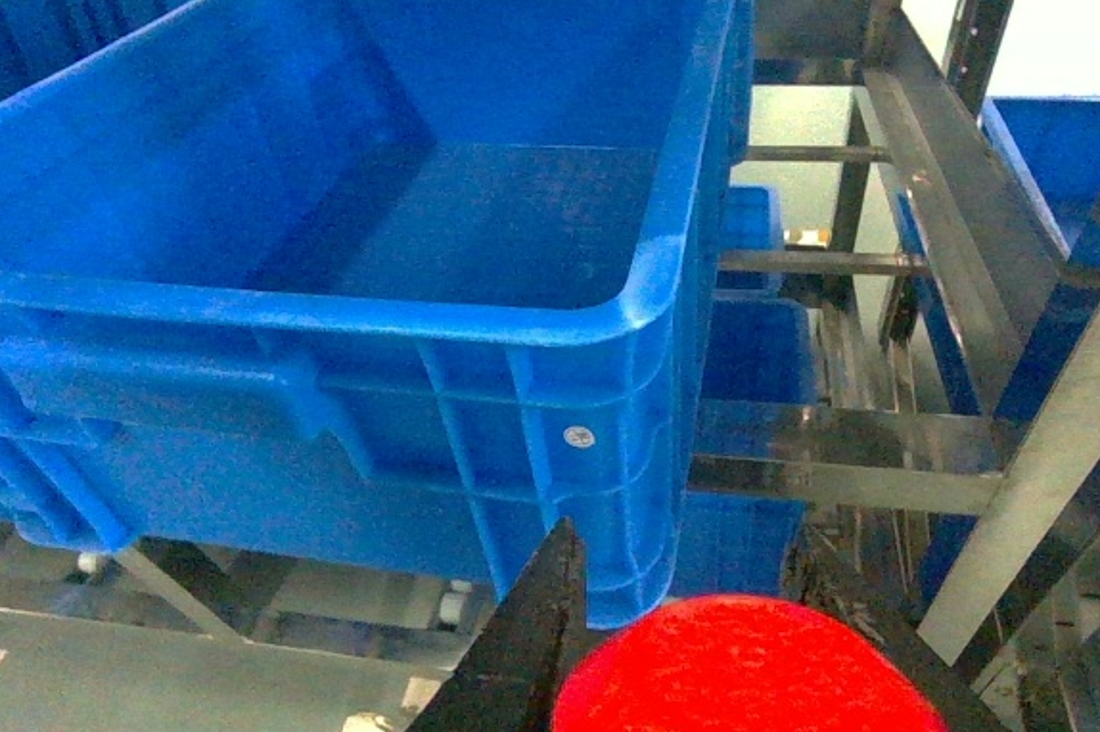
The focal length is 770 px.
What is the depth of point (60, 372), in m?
0.242
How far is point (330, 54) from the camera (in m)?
0.592
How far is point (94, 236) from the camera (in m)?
0.394
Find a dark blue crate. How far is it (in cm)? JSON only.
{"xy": [374, 219], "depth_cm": 57.9}
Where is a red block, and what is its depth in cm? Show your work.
Location: (746, 708)
Opposite edges: (556, 704), (930, 704)
Size in the image = 930 - 556 = 374 px
Physical size ≈ 3.2 cm
Distance from the camera = focal length * physical size / size in the image = 770 * 3.2 / 374 = 6.6 cm
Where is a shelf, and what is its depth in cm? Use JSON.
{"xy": [1062, 412], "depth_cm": 34.0}
